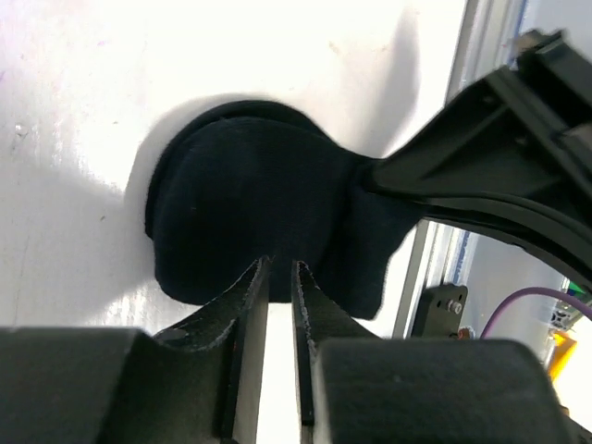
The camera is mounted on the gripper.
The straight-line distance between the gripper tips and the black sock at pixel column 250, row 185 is 0.037 m.
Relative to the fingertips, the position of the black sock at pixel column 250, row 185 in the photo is higher.
